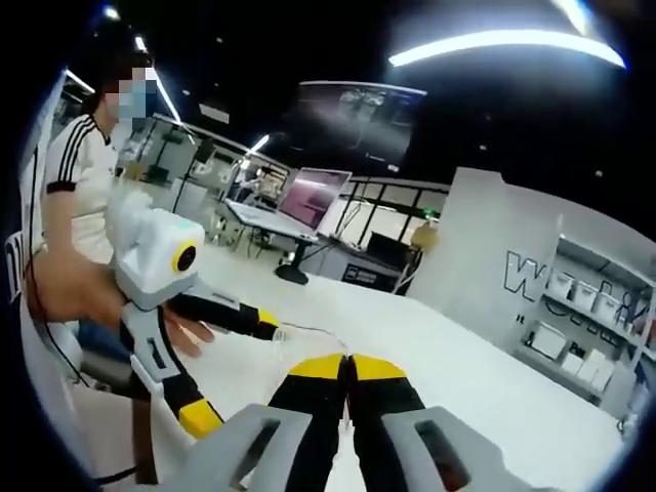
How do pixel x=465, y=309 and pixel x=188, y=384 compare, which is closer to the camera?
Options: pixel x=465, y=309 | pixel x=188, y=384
pixel x=188, y=384
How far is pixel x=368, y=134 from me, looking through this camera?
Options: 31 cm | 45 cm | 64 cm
64 cm
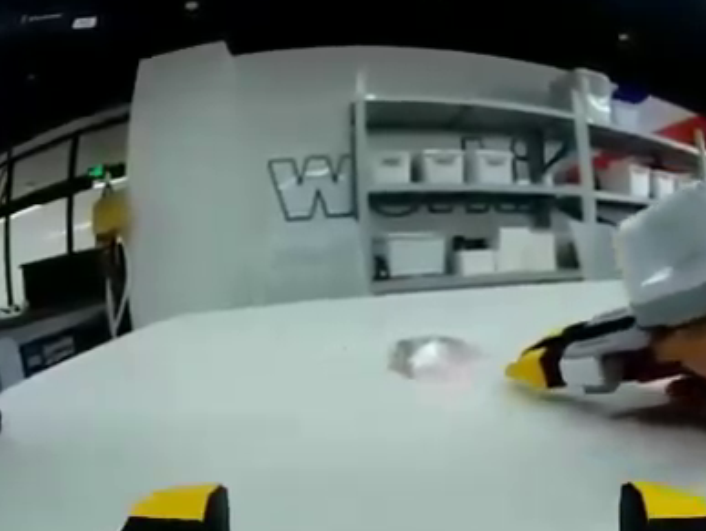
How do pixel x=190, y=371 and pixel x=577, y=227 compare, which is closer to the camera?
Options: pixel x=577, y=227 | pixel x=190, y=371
pixel x=190, y=371
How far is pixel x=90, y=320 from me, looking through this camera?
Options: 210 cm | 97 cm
210 cm
